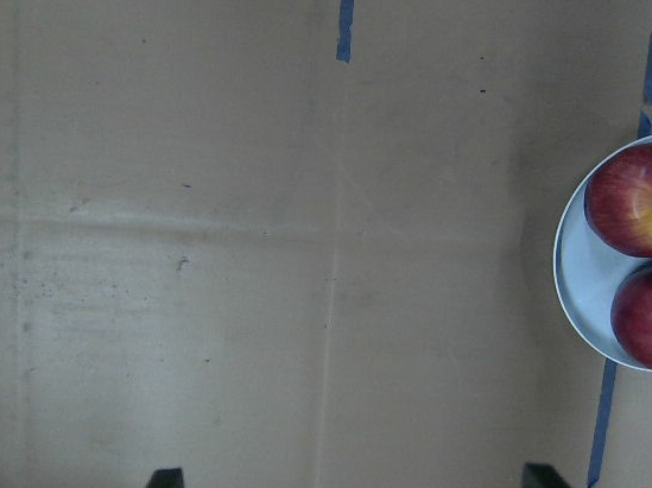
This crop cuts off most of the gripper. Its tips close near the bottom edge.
- How much do the fingers need to go left or right to get in line with the apple near (634,200)? Tell me briefly.
- 7.9 inches right or so.
- Suppose you drive the end effector forward by 6 inches. Would you still come up short of the apple near (634,200)? (yes/no)
- Yes.
